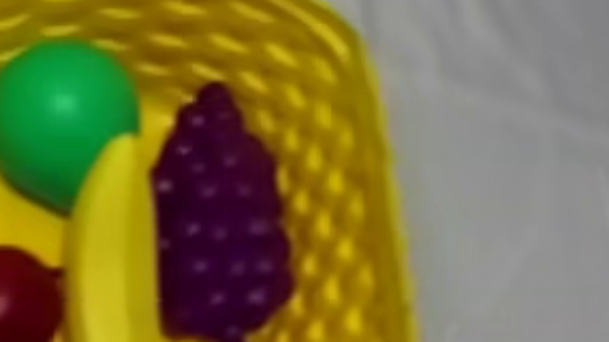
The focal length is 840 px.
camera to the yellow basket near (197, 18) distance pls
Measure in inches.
12.9
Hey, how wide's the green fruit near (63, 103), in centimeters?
6.3
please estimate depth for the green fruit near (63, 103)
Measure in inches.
12.0
